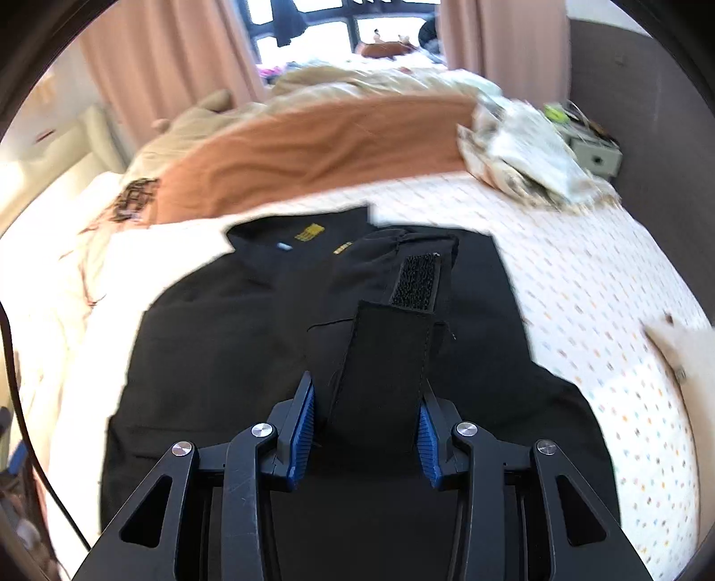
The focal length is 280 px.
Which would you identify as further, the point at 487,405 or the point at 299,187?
the point at 299,187

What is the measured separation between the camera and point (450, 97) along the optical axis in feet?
1.685

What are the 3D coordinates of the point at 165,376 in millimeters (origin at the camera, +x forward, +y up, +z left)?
(285, -90, 257)

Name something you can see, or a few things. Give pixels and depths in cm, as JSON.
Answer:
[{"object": "dotted sheet", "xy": [594, 286], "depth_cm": 28.5}]

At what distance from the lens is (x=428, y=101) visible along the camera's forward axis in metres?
0.509

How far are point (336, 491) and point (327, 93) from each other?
0.757 metres

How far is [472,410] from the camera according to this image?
0.709 feet

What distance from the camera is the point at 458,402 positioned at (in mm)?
222

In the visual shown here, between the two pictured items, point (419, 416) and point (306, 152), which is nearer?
point (419, 416)

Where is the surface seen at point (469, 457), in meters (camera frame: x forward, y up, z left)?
(0.064, -0.041, -0.030)

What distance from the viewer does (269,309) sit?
0.330m

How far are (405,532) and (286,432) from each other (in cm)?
17.5

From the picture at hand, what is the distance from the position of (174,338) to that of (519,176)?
61.1cm

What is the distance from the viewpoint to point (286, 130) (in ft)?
1.645

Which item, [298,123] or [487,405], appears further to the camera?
[298,123]

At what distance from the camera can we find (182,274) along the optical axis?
43.7cm

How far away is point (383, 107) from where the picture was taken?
50.3cm

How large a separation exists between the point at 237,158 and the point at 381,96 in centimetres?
36.1
